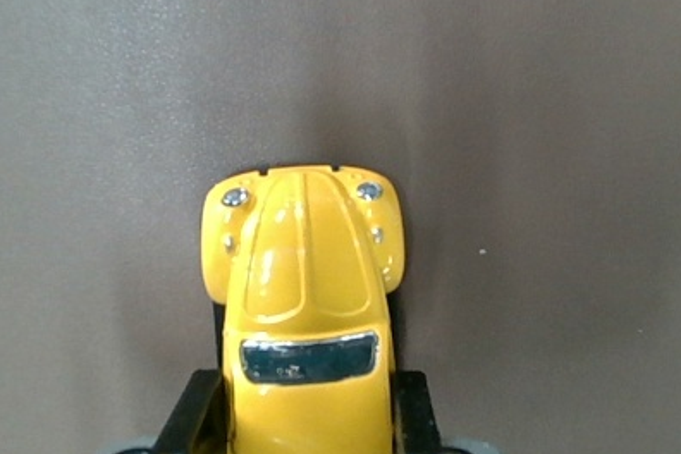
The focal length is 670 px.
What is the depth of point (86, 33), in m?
0.16
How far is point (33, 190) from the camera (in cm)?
16.3
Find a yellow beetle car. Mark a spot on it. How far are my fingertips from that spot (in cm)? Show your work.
Where the fingertips would meet: at (307, 405), depth: about 16.4 cm
Yellow beetle car: at (303, 241), depth: about 13.7 cm
Forward = object depth - fingertip depth = 13.7 - 16.4 = -2.7 cm
Right of the fingertips: about 0.1 cm
Down from the fingertips: about -4.4 cm
Distance = sqrt(forward^2 + right^2 + down^2) = sqrt((-2.7)^2 + 0.1^2 + (-4.4)^2) = 5.2 cm
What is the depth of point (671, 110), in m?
0.17
